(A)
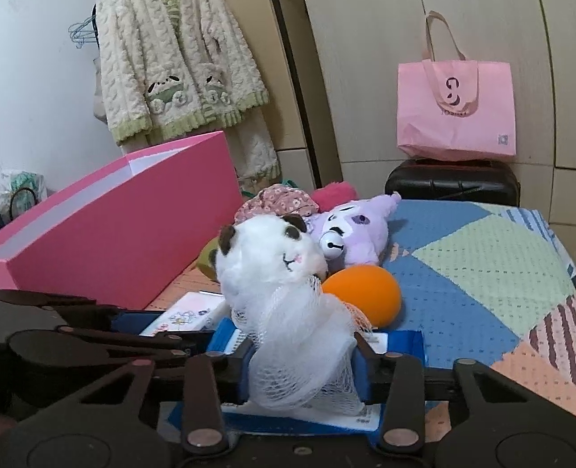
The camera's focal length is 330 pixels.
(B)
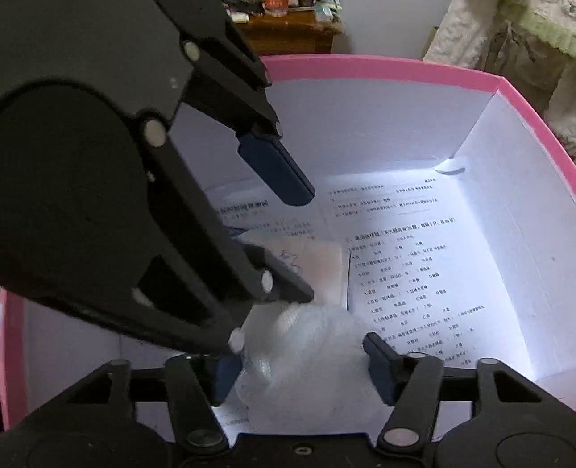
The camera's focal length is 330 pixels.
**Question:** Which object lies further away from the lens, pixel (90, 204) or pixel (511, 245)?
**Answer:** pixel (511, 245)

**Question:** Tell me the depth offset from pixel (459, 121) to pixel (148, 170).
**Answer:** about -0.145 metres

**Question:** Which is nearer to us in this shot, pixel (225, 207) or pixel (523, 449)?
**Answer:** pixel (523, 449)

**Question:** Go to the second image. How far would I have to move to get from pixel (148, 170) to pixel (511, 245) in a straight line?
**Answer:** about 0.247 metres

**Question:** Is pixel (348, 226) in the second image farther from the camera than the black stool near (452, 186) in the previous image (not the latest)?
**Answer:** no

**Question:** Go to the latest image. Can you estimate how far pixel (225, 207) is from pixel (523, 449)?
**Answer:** about 0.225 metres

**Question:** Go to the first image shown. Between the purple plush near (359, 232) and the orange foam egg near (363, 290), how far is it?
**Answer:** about 0.077 metres

